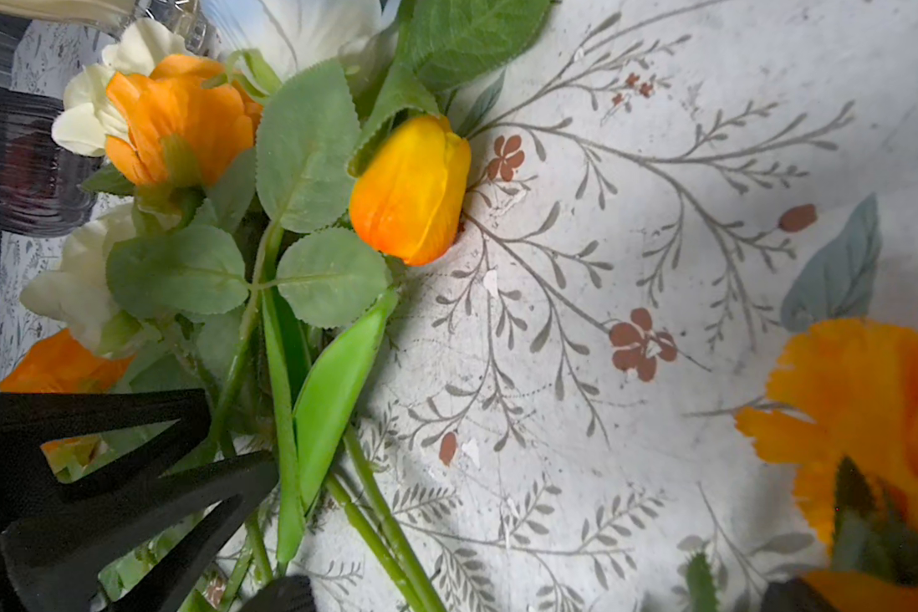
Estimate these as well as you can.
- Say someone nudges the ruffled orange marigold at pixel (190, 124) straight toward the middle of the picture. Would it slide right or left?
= right
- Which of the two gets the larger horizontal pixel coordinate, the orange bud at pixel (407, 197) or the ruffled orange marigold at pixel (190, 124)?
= the orange bud
